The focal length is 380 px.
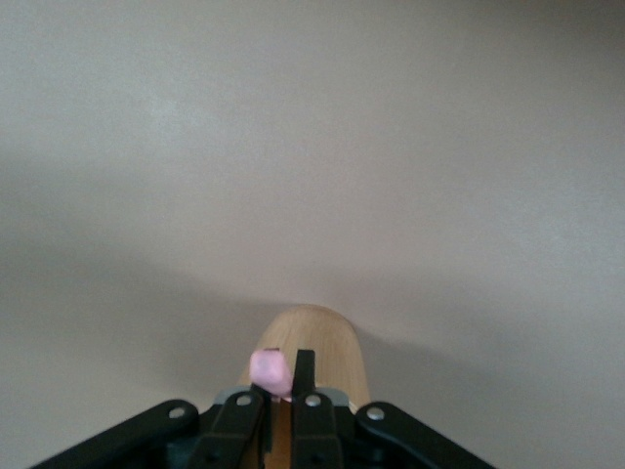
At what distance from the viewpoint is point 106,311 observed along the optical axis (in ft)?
0.999

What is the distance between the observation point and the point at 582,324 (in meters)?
0.289

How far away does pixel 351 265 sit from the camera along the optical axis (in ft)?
0.956

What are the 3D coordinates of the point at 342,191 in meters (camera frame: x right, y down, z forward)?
(0.021, -0.034, 0.285)

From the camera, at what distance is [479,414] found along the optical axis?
30.1 centimetres

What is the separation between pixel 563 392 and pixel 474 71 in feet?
0.842

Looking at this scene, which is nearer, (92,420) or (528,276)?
(528,276)

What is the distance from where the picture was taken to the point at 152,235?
0.296m

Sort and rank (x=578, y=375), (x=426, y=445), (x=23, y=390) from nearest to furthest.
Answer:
1. (x=426, y=445)
2. (x=578, y=375)
3. (x=23, y=390)

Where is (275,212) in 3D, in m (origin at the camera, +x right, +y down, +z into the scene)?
(-0.030, -0.018, 0.289)

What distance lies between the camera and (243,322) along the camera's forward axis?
30.1cm

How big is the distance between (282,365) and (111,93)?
0.839ft

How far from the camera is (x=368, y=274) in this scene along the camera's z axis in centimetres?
29.2

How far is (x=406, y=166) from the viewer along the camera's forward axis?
0.281 metres

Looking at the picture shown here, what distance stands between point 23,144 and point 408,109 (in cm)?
29.7

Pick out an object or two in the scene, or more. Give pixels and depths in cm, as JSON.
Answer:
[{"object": "pink chopstick", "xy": [270, 369], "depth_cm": 13.9}]

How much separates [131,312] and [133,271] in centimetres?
3.4

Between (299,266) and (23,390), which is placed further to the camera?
(23,390)
